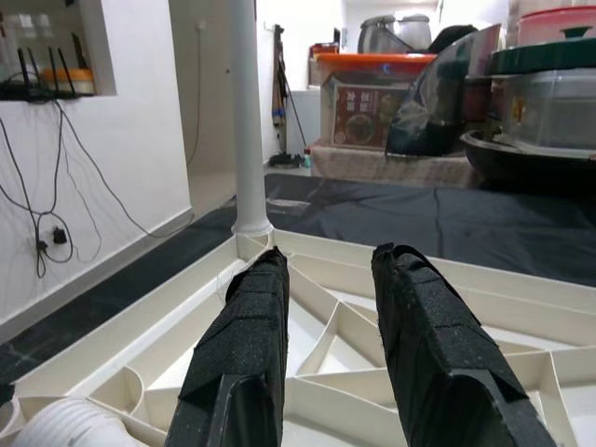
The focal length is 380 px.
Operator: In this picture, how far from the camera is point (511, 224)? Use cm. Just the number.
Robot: 60.6
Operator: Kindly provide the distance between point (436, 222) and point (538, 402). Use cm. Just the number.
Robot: 38.5
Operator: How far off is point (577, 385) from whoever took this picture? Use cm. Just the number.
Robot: 26.6
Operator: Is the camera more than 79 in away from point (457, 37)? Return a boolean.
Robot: false
